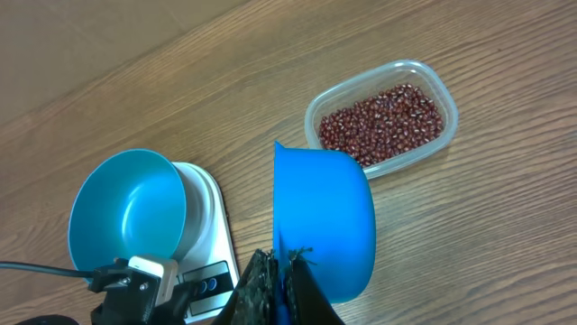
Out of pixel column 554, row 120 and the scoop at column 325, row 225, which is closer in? scoop at column 325, row 225
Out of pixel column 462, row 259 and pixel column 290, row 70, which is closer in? pixel column 462, row 259
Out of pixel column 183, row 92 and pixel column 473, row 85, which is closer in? pixel column 473, row 85
